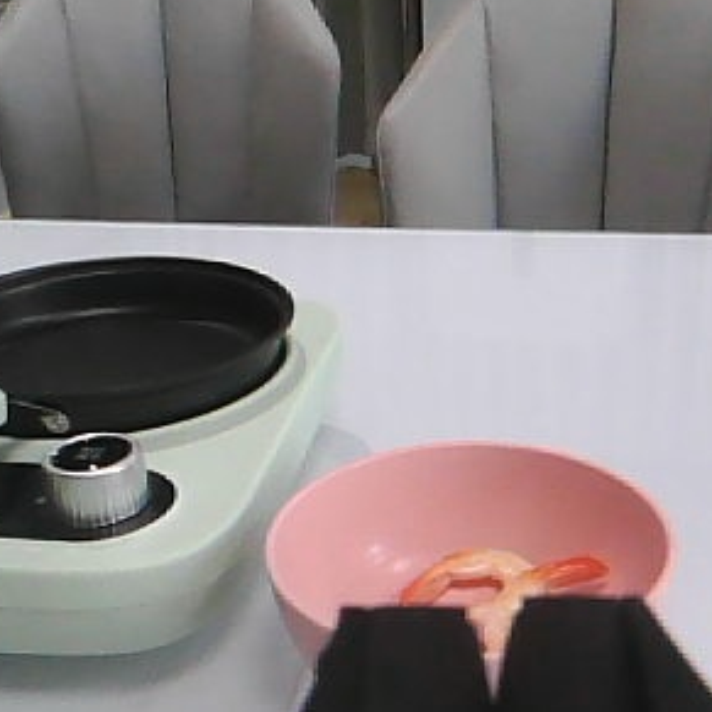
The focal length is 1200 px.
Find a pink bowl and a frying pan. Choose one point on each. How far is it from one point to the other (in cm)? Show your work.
Pink bowl: at (392, 512), depth ≈ 44.1 cm
Frying pan: at (116, 343), depth ≈ 55.4 cm
Difference across the image ≈ 14.8 cm
Depth difference = 55.4 - 44.1 = 11.3 cm
Total distance = √(difference across the image² + depth difference²) = √(14.8² + 11.3²) = 18.6 cm
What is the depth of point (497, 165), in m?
1.344
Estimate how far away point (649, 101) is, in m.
1.323
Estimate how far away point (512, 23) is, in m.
1.330
